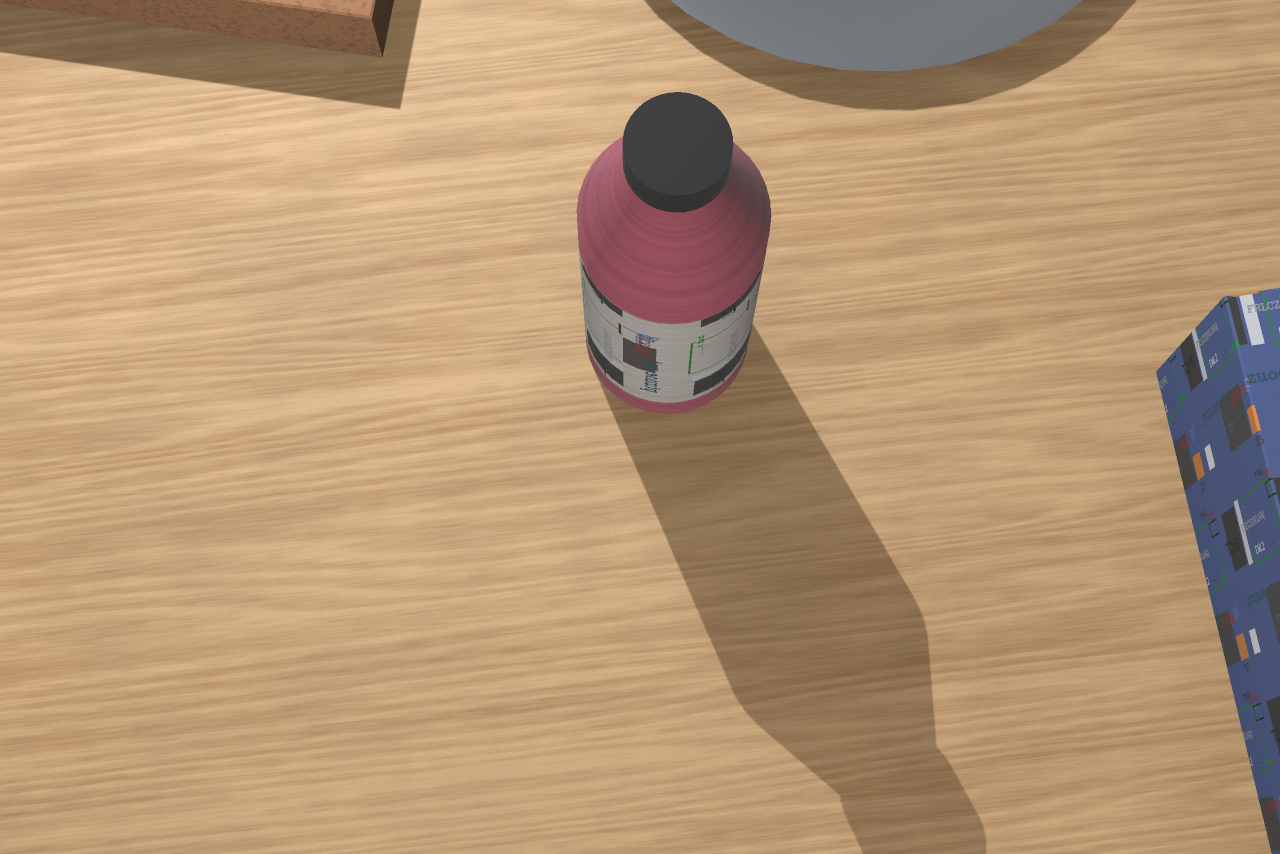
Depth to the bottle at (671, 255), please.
0.57m
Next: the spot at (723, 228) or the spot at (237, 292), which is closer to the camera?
The spot at (723, 228)
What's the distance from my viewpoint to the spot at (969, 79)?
0.74m
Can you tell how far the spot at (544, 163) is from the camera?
0.73m
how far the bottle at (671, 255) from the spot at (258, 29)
0.24m
